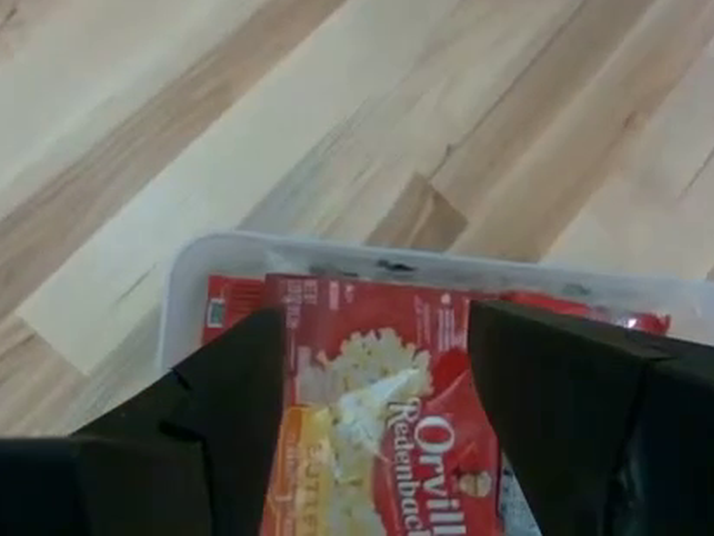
Input: Find a top bag and give the pixel.
Output: <373, 389>
